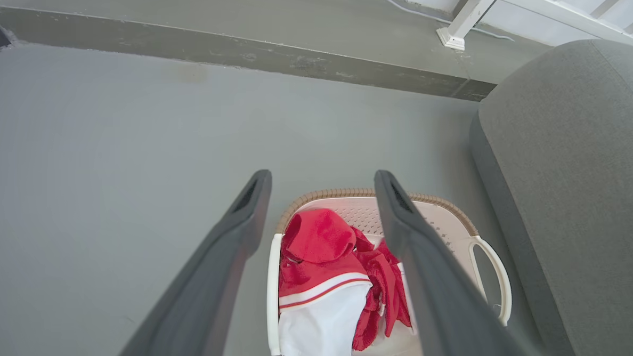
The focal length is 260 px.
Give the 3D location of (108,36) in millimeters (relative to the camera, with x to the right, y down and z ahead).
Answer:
(-394, -268, 458)

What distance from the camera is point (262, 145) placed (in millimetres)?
495

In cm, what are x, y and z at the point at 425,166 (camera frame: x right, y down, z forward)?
(24.4, -2.6, 58.6)

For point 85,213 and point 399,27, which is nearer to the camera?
point 85,213

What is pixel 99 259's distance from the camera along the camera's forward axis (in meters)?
0.348

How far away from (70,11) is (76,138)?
233 mm

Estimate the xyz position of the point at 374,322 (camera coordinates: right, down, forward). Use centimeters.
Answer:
(8.2, 20.5, 37.8)

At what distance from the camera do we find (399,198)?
9.0 centimetres

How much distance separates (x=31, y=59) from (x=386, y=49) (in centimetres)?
73.0

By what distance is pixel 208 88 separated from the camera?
517mm

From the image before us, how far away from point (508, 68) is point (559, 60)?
1.348 feet

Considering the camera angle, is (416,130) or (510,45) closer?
(416,130)

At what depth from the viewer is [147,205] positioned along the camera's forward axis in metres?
0.395

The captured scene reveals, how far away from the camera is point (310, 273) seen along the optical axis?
0.316 metres

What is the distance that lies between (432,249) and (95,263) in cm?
44.1

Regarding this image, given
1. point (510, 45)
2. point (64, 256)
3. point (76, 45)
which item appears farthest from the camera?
point (510, 45)

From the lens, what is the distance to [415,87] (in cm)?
67.2

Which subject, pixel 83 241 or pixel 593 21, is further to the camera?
pixel 593 21

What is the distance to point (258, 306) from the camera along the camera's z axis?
0.379m

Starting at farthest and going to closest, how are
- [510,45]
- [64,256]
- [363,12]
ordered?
1. [510,45]
2. [363,12]
3. [64,256]

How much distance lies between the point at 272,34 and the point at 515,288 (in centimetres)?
69.2

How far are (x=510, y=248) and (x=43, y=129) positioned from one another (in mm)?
838

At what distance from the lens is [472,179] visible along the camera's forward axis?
0.605m
